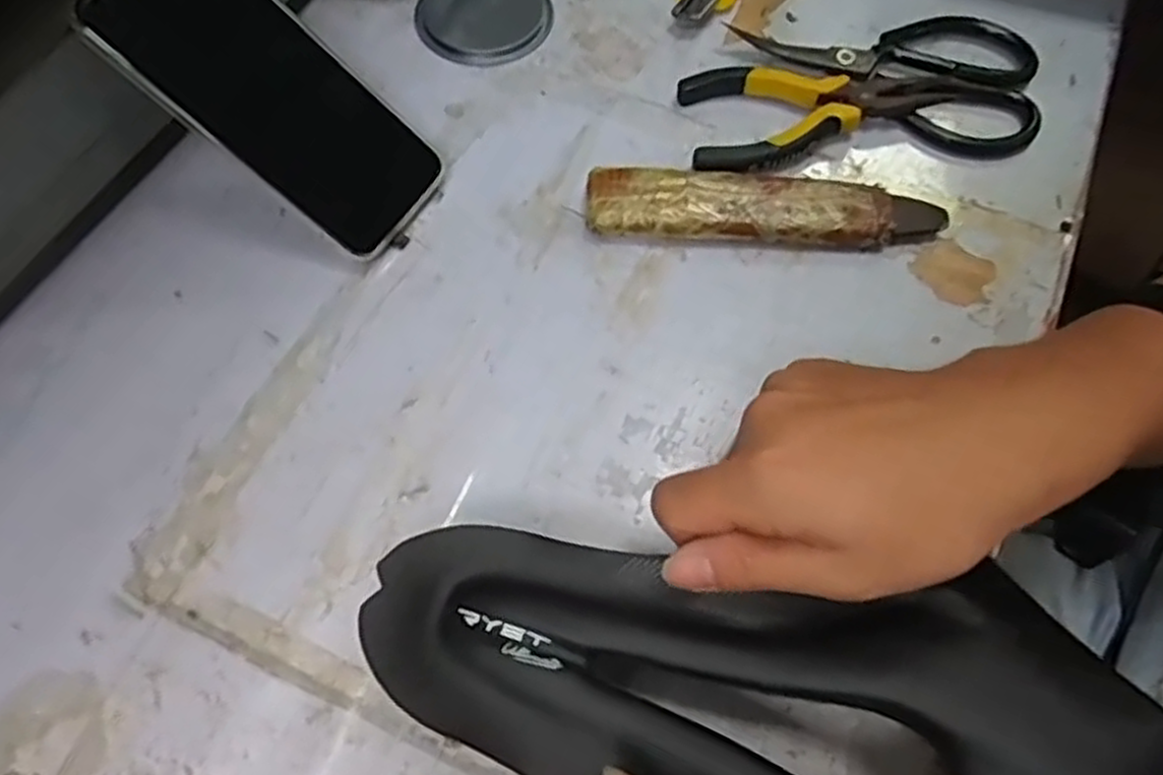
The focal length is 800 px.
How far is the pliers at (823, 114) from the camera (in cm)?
45.3
